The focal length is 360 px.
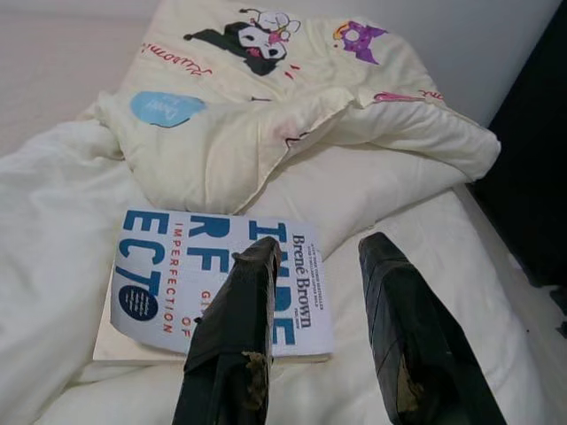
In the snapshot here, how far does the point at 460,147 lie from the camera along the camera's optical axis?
50.2 cm

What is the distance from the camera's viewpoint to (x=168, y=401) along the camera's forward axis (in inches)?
11.04

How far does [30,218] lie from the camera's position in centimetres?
32.5

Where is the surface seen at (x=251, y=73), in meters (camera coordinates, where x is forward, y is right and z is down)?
(0.647, -0.062, -0.243)

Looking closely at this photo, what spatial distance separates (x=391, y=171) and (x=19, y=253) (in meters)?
0.412

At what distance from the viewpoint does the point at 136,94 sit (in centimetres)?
41.3

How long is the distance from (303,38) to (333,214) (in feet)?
1.592

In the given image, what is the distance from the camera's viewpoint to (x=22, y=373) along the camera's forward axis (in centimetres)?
25.9

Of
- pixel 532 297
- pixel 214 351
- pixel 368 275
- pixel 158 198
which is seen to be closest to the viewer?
pixel 214 351

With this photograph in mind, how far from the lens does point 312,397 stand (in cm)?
30.7

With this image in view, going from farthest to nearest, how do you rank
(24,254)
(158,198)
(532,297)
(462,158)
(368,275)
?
(532,297), (462,158), (158,198), (24,254), (368,275)

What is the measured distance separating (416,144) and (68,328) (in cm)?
45.0

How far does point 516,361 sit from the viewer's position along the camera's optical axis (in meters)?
0.372

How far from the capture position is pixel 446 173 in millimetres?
521

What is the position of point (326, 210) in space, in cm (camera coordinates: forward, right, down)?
(41.5, 4.8, 0.3)

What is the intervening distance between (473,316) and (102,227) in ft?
1.304

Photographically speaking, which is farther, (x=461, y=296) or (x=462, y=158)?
(x=462, y=158)

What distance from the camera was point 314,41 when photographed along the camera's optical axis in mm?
740

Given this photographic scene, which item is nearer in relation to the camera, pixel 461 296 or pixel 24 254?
pixel 24 254

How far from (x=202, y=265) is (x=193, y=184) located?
82mm

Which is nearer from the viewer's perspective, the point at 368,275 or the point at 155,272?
the point at 368,275

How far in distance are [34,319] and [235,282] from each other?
0.282 metres

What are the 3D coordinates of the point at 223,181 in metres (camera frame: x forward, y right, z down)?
(0.373, -0.064, -0.027)
